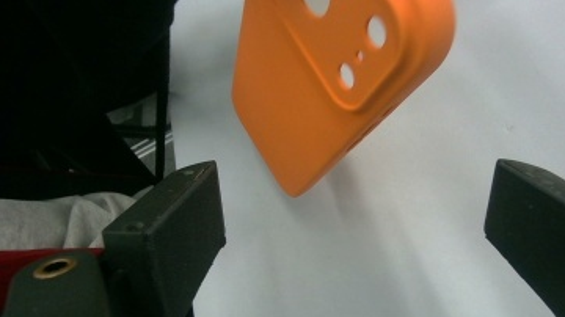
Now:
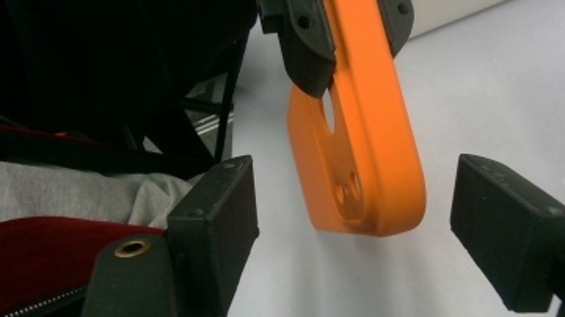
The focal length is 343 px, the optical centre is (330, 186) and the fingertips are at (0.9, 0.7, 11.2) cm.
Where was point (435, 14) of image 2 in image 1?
out of view
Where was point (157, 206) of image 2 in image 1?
[97, 225]
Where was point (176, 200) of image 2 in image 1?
[117, 215]
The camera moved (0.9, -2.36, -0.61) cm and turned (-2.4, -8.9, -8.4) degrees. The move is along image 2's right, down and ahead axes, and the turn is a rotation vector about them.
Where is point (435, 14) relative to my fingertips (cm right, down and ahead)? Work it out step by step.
In image 1: out of view, so can't triangulate
Depth ≈ 29.3 cm
Right of the camera ≈ 9.1 cm
Down from the camera ≈ -14.8 cm
Offset = (right, down, depth) - fingertips = (9.1, -14.8, 29.3) - (0.9, 0.7, 11.2) = (8.2, -15.5, 18.1) cm
Is that point where the fingertips would close? no
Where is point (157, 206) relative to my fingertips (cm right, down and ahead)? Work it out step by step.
In image 1: (97, 225)
Lens distortion: small
Without the rotation = (97, 225) rotated by (2.4, 8.9, 8.4) degrees = (166, 180)
Shift in y = 180 - 206 = -26 px
Pixels from centre = 180 - 186 = -6 px
Depth = (focal length * move down - pixels from centre * move ahead) / shift = (343 * (-2.36) - (-6) * (-0.61)) / (-26) = (-809.48 - 3.66) / (-26) = -813.14 / (-26) = 31.3 cm
Right of the camera = (x - centre x) * depth / focal length = (157 - 330) * 31.3 / 343 = -15.8 cm
Down from the camera = (y - centre y) * depth / focal length = (206 - 186) * 31.3 / 343 = 1.8 cm
Offset = (right, down, depth) - fingertips = (-15.8, 1.8, 31.3) - (0.9, 0.7, 11.2) = (-16.7, 1.1, 20.1) cm
Is that point where the fingertips would close? no
